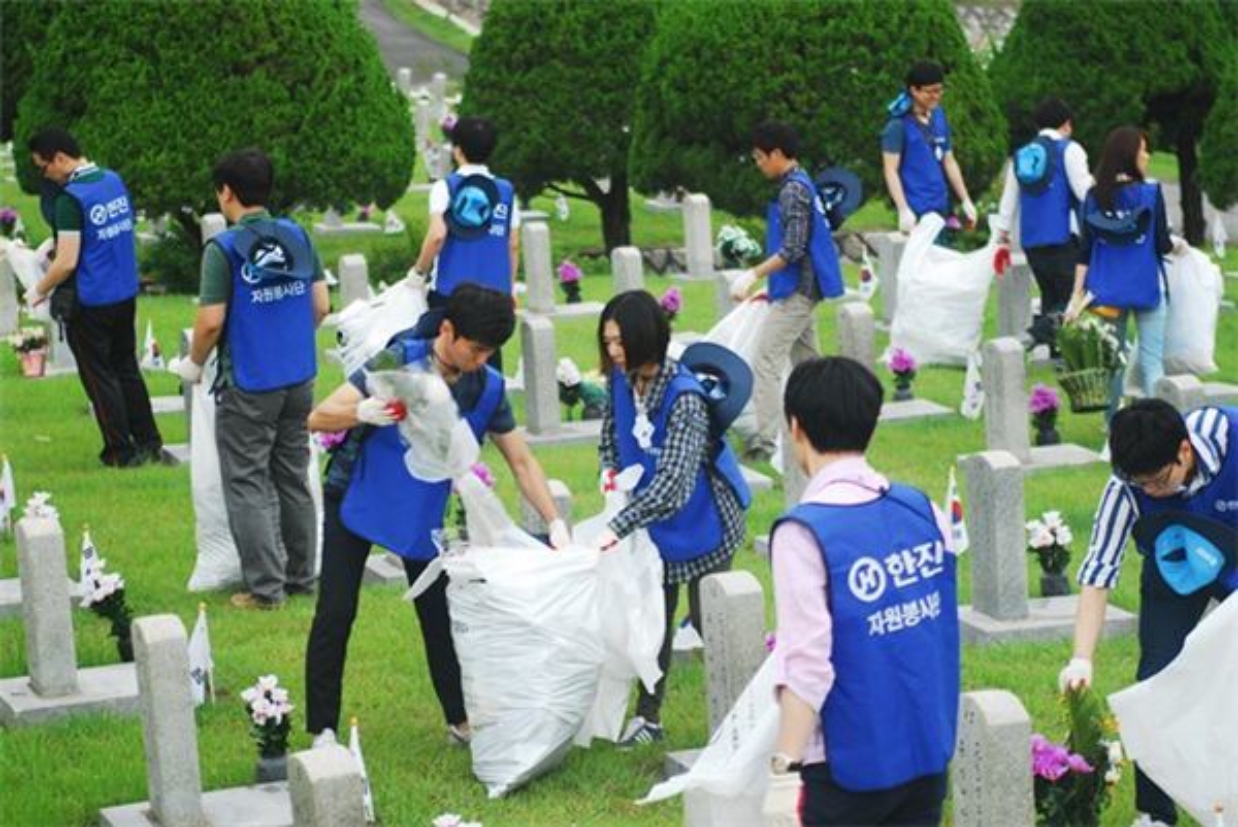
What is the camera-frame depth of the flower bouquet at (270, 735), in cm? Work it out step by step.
Opposite edges: (261, 675), (281, 781)
Real size across the view ~ 37.1 cm
Apparent size = sqrt((281 - 261)**2 + (781 - 675)**2) = 108 px
Focal length ~ 2690 px
Distance from the camera = focal length * real size / apparent size = 2690 * 37.1 / 108 = 924.1 cm
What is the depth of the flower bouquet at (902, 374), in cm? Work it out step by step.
Opposite edges: (898, 347), (906, 401)
Real size across the view ~ 32.1 cm
Apparent size = sqrt((906 - 898)**2 + (401 - 347)**2) = 55 px
Distance from the camera = focal length * real size / apparent size = 2690 * 32.1 / 55 = 1570.0 cm
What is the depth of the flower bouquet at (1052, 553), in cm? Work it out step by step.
Opposite edges: (1048, 510), (1055, 596)
Real size across the view ~ 36.4 cm
Apparent size = sqrt((1055 - 1048)**2 + (596 - 510)**2) = 86 px
Distance from the camera = focal length * real size / apparent size = 2690 * 36.4 / 86 = 1138.6 cm
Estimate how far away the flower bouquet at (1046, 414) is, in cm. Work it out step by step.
Opposite edges: (1043, 384), (1044, 445)
Real size across the view ~ 33.1 cm
Apparent size = sqrt((1044 - 1043)**2 + (445 - 384)**2) = 61 px
Distance from the camera = focal length * real size / apparent size = 2690 * 33.1 / 61 = 1459.7 cm
